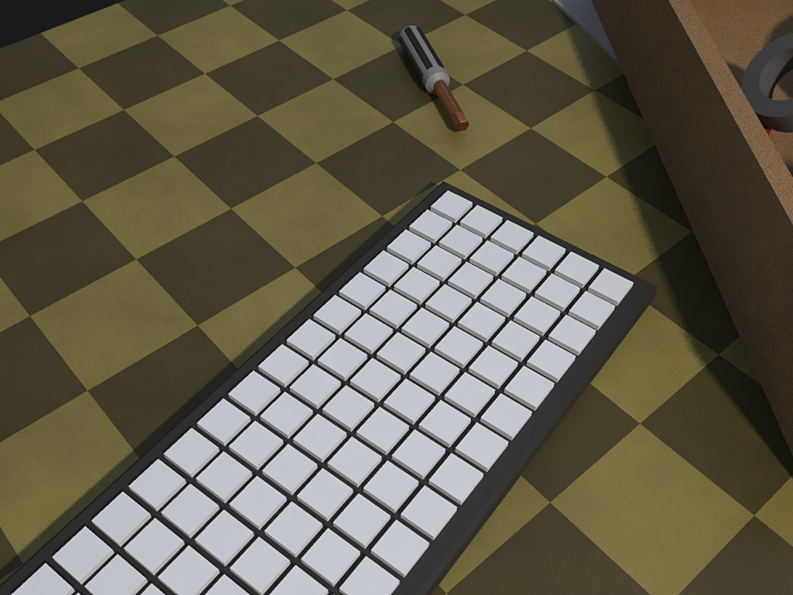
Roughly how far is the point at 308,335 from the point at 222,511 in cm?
9.4

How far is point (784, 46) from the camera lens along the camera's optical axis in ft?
1.594

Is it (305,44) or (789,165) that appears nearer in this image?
(789,165)

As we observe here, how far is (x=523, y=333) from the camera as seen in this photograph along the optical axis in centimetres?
40.4

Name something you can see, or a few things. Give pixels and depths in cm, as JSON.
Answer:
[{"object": "keyboard", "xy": [363, 422], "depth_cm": 37.5}]

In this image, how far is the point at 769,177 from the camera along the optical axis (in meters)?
0.386

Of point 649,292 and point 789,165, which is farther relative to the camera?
point 789,165

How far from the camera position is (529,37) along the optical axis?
0.600 meters

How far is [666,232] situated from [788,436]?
13.6cm

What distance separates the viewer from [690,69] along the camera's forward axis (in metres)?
0.461

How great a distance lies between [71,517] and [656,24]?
40.7 cm

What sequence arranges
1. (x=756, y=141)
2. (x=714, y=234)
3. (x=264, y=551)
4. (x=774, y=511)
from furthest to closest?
(x=714, y=234) → (x=756, y=141) → (x=774, y=511) → (x=264, y=551)

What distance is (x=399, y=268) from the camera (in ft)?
1.417

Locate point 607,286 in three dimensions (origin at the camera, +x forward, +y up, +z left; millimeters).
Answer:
(424, 5, -103)

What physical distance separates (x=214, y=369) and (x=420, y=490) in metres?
0.120

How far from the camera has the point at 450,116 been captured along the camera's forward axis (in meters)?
0.526

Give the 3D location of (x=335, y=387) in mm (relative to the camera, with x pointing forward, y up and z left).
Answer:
(385, -40, 27)

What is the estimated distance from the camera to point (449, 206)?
46.2 cm
